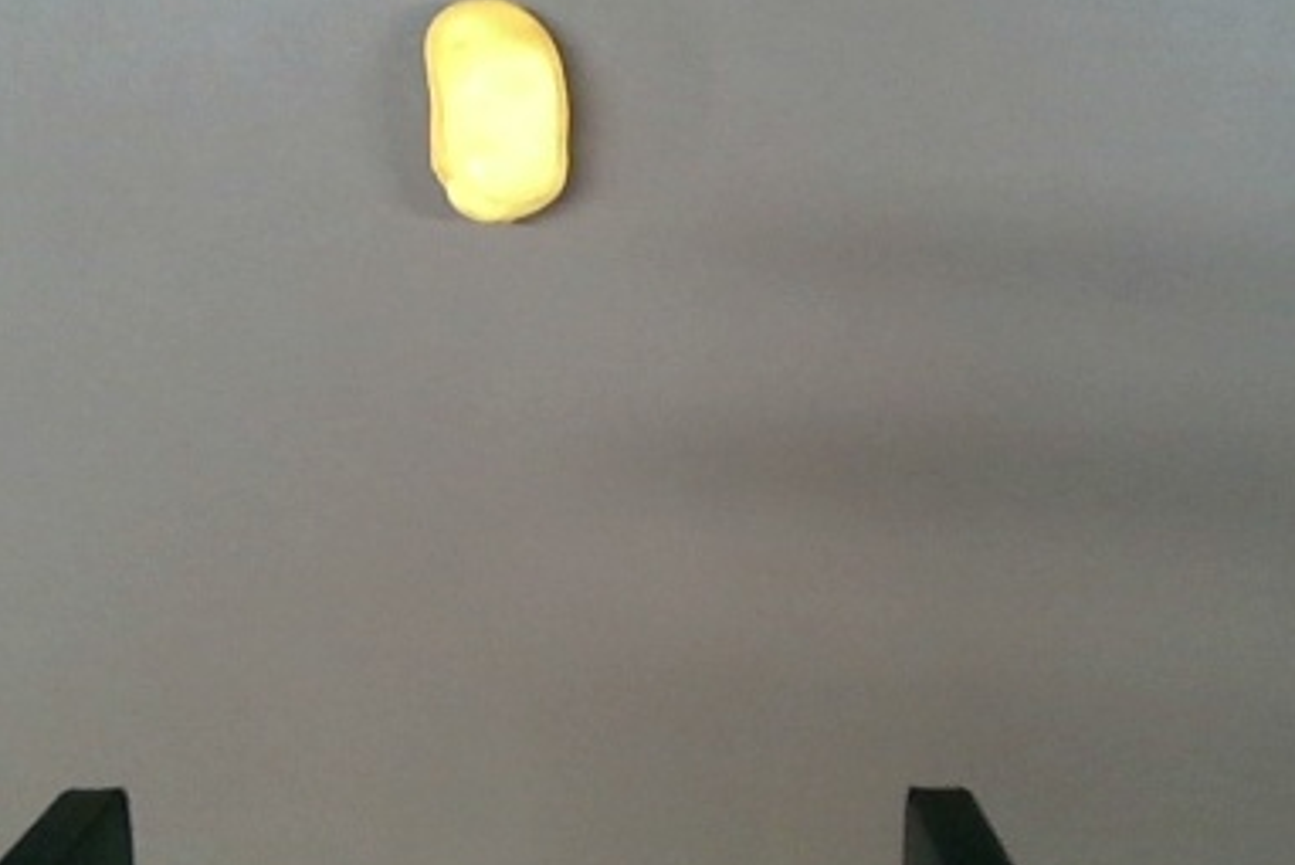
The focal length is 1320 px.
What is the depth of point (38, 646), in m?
0.643
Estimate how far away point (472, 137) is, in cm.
53.0
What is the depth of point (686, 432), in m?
0.607
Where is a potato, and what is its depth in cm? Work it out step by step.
Location: (496, 117)
Endpoints: (429, 114), (571, 105)
Size in pixels = √((571 - 429)² + (114 - 105)²) = 142 px
Physical size ≈ 5.8 cm
Depth = focal length × physical size / size in pixels = 1320 × 5.8 / 142 = 53.9 cm
